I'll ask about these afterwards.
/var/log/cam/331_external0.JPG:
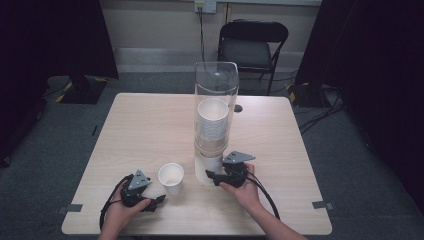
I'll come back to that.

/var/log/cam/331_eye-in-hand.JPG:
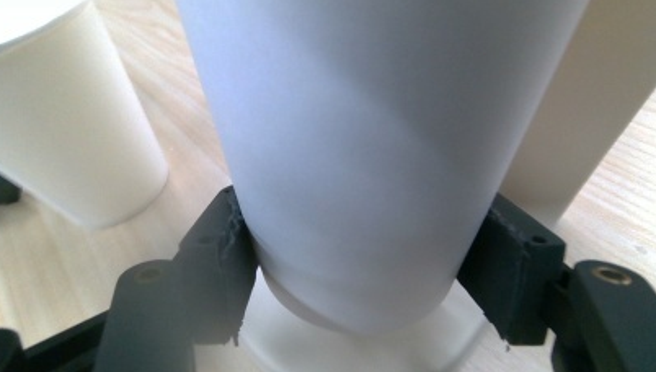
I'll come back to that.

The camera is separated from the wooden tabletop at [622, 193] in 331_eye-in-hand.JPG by 16 cm.
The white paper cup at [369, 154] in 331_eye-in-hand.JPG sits 5 cm from the camera.
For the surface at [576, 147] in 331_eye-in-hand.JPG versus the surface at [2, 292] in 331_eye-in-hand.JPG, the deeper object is the surface at [2, 292] in 331_eye-in-hand.JPG.
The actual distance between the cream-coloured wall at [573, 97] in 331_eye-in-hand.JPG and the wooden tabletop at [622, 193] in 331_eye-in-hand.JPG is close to 8 cm.
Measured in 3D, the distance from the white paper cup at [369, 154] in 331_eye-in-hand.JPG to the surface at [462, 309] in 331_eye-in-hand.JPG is 11 cm.
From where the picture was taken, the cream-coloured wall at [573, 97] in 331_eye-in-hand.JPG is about 11 cm away.
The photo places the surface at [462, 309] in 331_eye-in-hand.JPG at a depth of 13 cm.
